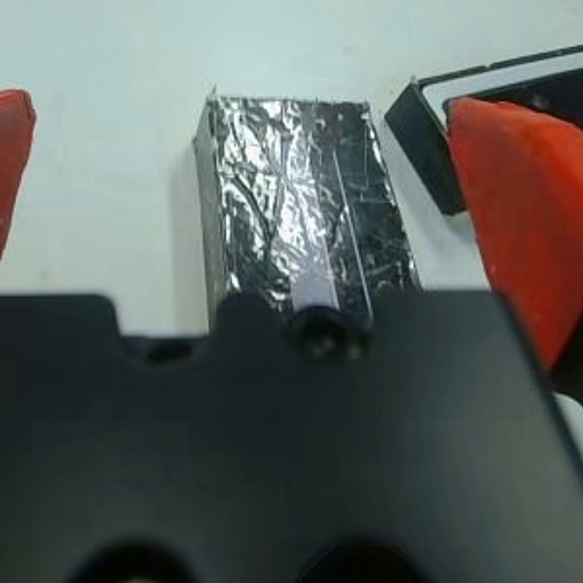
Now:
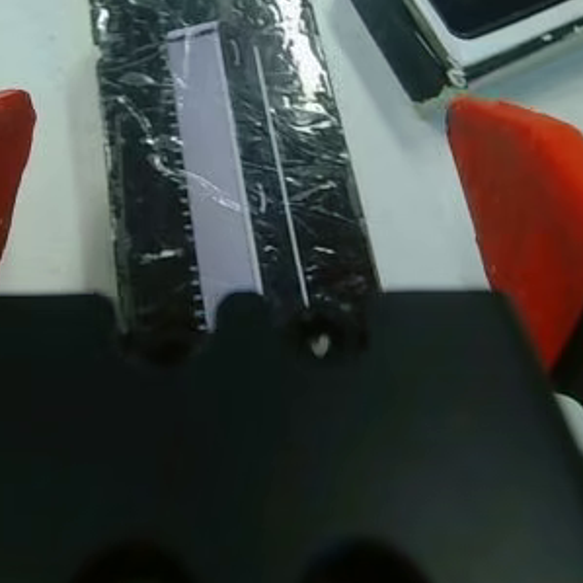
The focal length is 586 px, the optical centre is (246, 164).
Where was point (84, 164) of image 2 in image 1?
[180, 237]
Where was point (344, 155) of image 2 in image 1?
[404, 242]
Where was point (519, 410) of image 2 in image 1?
on the gripper
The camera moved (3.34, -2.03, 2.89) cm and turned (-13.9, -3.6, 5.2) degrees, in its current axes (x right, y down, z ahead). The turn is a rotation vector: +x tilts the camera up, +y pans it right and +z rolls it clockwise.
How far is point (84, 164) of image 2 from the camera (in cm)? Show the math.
Same point in image 1: (180, 237)
Lens distortion: small
Corrected for the turn = (180, 237) rotated by (13.9, 3.6, -5.2) degrees = (218, 98)
Disparity in x = 218 − 84 = 134 px
Pixels from centre = 218 − 246 = -28 px
Depth = (focal length × move right − pixels from centre × move ahead) ÷ disparity = (586 × 3.34 − (-28) × 2.89) ÷ 134 = (1957.24 − (-80.92)) ÷ 134 = 2038.16 ÷ 134 = 15.2 cm
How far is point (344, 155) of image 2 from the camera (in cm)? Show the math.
Same point in image 1: (404, 242)
Lens distortion: small
Corrected for the turn = (404, 242) rotated by (13.9, 3.6, -5.2) degrees = (444, 83)
Disparity in x = 444 − 344 = 100 px
Pixels from centre = 444 − 246 = 198 px
Depth = (focal length × move right − pixels from centre × move ahead) ÷ disparity = (586 × 3.34 − 198 × 2.89) ÷ 100 = (1957.24 − 572.22) ÷ 100 = 1385.02 ÷ 100 = 13.9 cm
